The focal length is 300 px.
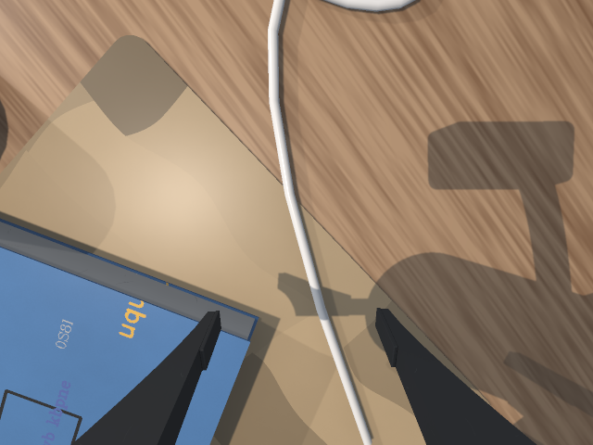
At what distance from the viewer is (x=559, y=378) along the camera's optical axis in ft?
0.619

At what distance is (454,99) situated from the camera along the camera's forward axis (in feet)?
0.549

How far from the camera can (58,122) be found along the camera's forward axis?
175mm

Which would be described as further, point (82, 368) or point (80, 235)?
point (80, 235)

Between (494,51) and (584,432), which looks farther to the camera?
(584,432)

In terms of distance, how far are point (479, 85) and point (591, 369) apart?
0.192 metres

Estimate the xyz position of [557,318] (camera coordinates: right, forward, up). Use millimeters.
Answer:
(163, 183, -60)

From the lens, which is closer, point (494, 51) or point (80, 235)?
point (494, 51)

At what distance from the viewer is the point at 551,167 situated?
17.1cm

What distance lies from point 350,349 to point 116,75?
8.50 inches

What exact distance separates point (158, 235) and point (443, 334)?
0.619ft

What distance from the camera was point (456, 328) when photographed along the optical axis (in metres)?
0.186

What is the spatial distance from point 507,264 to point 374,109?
4.87 inches

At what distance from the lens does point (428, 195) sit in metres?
0.175

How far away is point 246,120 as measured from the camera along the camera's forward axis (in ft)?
0.567

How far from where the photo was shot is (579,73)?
6.43 inches

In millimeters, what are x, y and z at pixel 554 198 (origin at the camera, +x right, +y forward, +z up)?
(152, 173, 14)

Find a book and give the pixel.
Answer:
(42,336)
